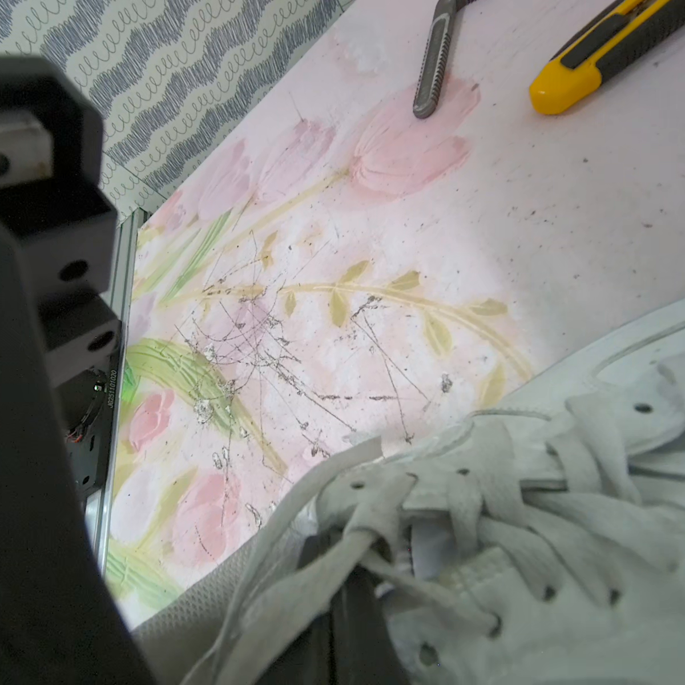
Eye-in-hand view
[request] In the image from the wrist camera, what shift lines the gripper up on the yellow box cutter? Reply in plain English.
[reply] 16.0 cm to the right and 13.4 cm up, roughly.
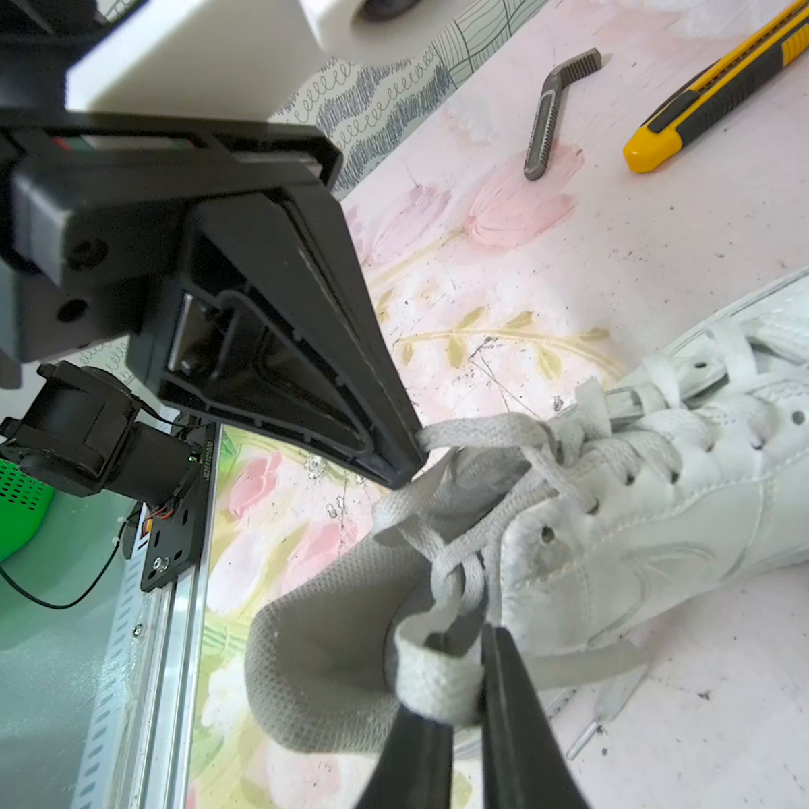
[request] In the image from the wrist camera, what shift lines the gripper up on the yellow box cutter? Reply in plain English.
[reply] 16.4 cm to the right and 12.7 cm up, roughly.
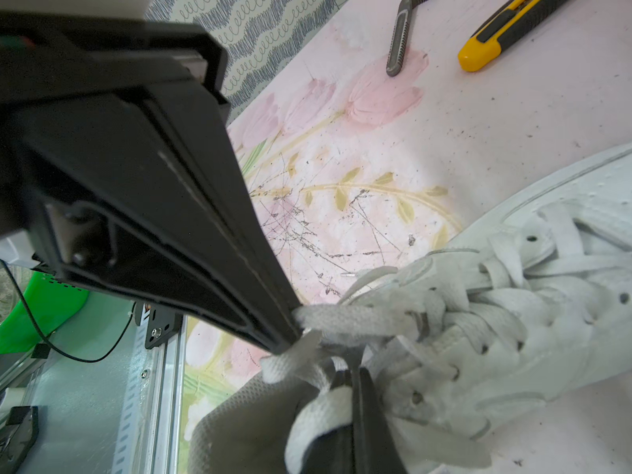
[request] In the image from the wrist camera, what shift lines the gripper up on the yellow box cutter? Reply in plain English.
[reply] 14.3 cm to the right and 14.1 cm up, roughly.
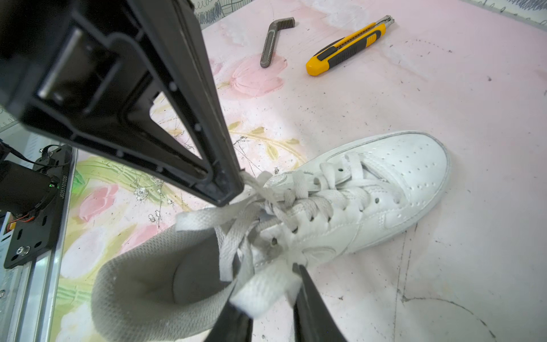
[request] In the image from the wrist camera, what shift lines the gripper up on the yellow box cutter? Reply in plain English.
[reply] 11.4 cm to the right and 11.1 cm up, roughly.
